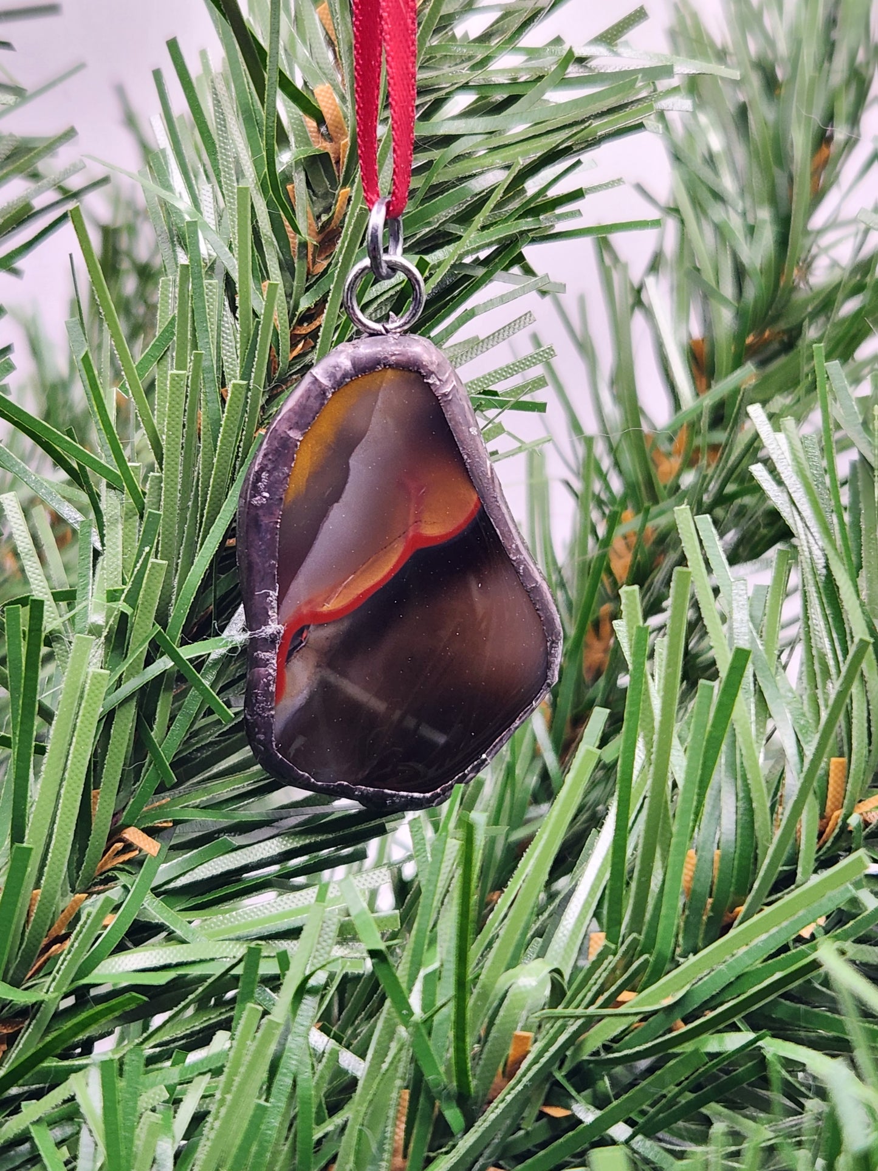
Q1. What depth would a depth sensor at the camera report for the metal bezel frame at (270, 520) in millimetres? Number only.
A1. 154

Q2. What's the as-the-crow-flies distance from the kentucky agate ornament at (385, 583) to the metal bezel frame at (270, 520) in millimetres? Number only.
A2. 20

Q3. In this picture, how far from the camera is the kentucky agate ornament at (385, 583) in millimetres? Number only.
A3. 169

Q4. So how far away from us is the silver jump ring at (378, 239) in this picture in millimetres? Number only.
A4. 158

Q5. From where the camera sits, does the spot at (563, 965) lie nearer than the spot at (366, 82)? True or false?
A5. True.

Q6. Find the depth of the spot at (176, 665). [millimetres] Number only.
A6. 145

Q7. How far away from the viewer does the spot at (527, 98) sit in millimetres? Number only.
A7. 168

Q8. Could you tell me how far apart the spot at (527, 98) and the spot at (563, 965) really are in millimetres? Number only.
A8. 89

